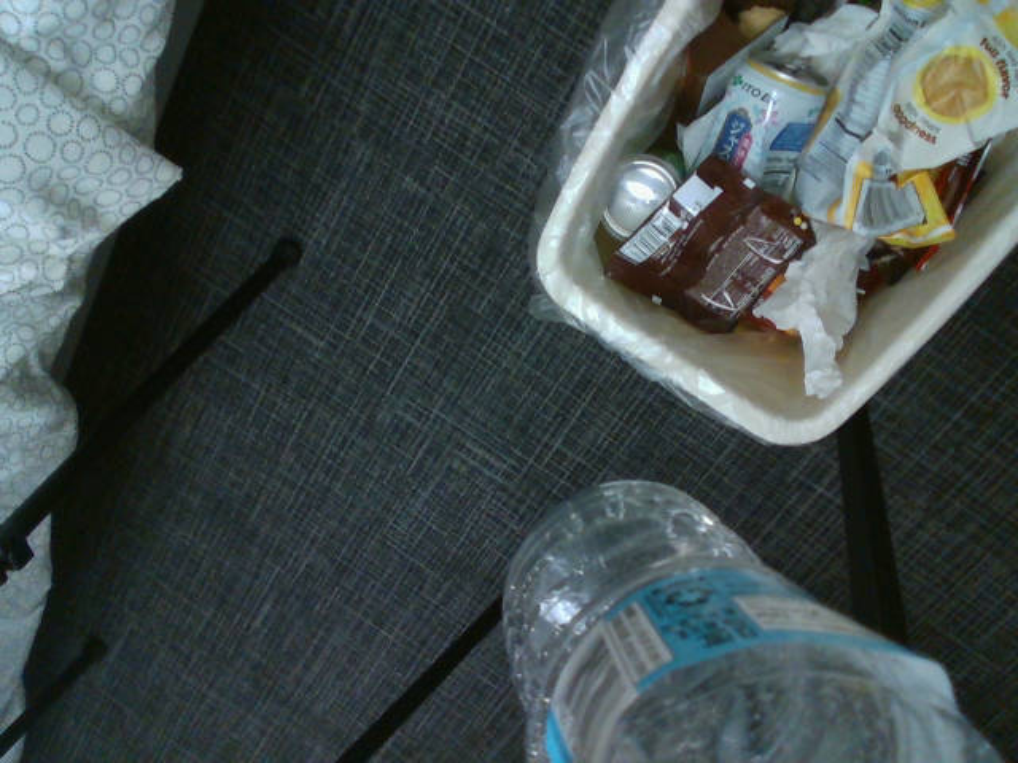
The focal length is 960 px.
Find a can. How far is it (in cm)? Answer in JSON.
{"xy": [772, 102], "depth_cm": 56.0}
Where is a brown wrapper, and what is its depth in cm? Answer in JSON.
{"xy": [708, 253], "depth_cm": 59.0}
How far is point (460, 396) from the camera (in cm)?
102.6
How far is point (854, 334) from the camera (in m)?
0.599
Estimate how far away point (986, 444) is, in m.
0.943
